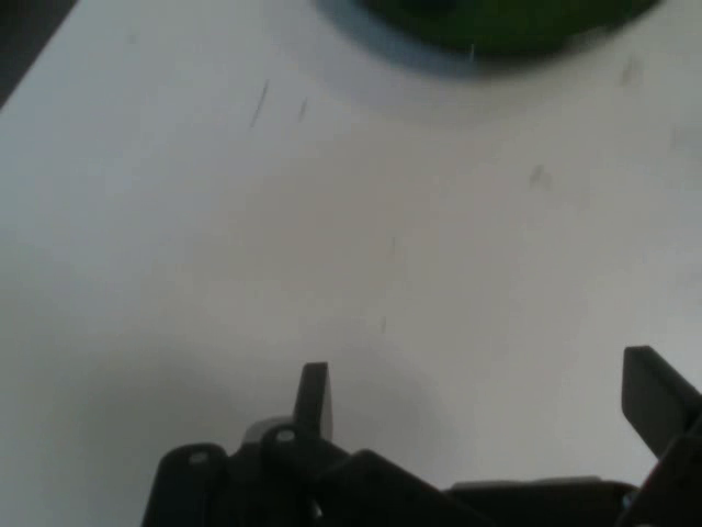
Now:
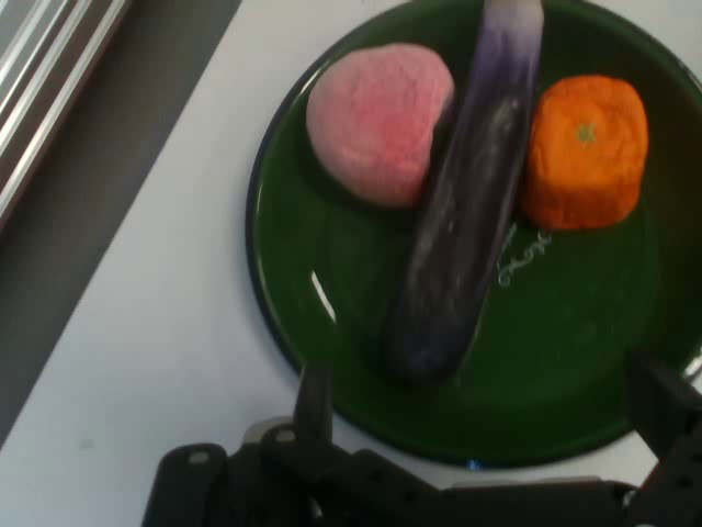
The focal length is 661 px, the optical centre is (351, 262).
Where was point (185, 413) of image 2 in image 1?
[222, 25]
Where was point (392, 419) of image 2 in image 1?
[407, 25]
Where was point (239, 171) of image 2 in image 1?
out of view
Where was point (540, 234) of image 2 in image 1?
out of view
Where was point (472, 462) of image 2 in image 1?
[471, 56]
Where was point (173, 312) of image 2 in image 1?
out of view
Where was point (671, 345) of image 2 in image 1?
out of view
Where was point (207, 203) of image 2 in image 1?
out of view
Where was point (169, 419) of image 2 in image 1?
[207, 29]
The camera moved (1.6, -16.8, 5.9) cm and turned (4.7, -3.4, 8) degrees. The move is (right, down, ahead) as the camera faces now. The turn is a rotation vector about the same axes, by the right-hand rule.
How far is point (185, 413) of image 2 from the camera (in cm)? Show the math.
Match in image 1: (222, 25)
Lens distortion: small
With the camera's turn undone = (222, 25) rotated by (-4.7, 3.4, -8) degrees = (238, 103)
Parallax in y = 103 − 413 = -310 px
Pixels from centre = 103 − 262 = -159 px
Depth = (focal length × move down − pixels from centre × move ahead) / parallax = (661 × (-16.8) − (-159) × 5.9) / (-310) = (-11104.8 − (-938.1)) / (-310) = -10166.7 / (-310) = 32.8 cm
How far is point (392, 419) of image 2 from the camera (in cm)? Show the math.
Match in image 1: (407, 25)
Lens distortion: small
With the camera's turn undone = (407, 25) rotated by (-4.7, 3.4, -8) degrees = (415, 75)
Parallax in y = 75 − 419 = -344 px
Pixels from centre = 75 − 262 = -187 px
Depth = (focal length × move down − pixels from centre × move ahead) / parallax = (661 × (-16.8) − (-187) × 5.9) / (-344) = (-11104.8 − (-1103.3)) / (-344) = -10001.5 / (-344) = 29.1 cm
